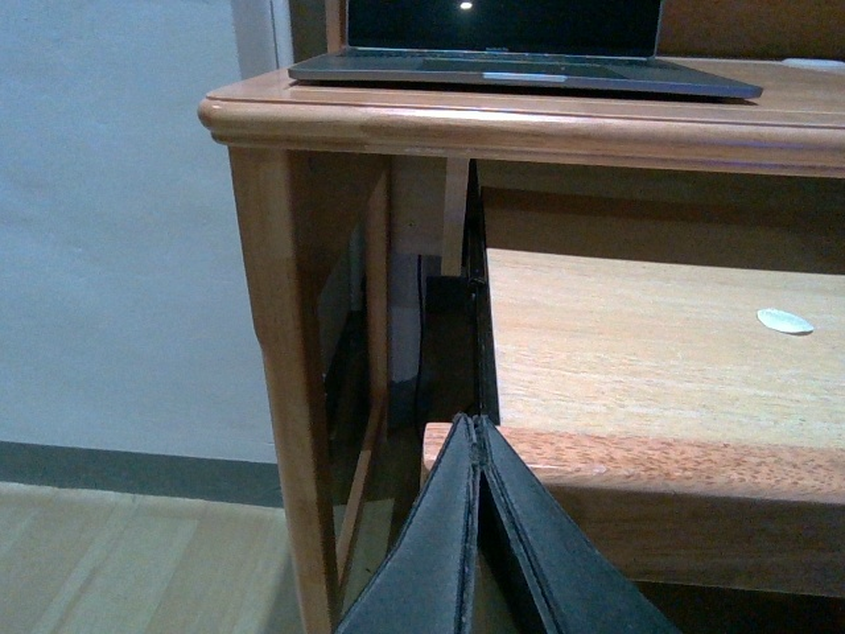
Which one is less far from the gripper tips: the desk leg or the small flat white disc?
small flat white disc
